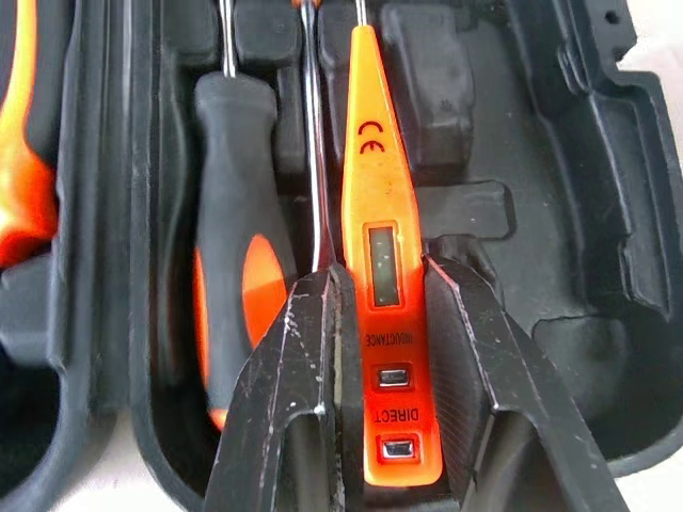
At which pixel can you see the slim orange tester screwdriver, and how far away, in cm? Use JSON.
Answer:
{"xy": [382, 257], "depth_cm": 9.5}

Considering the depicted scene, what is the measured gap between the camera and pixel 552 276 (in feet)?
0.400

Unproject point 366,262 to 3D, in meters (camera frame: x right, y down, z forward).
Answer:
(0.006, 0.001, 0.095)

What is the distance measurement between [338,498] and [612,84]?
0.126 meters

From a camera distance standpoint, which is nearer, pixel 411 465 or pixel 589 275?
pixel 411 465

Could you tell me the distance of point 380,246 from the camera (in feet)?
0.312

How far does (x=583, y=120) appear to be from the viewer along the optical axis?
0.124 meters

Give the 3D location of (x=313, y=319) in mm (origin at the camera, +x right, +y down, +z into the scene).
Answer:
(-5, 11, 72)

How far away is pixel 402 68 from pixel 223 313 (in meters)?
0.081

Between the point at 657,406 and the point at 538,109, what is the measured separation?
0.090m

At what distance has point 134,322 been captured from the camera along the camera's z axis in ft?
0.292

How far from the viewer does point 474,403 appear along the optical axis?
2.39 inches

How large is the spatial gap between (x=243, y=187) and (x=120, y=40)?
0.163 feet

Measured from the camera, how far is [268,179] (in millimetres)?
104

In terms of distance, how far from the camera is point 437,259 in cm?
9.5

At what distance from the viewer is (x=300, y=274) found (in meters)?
0.109
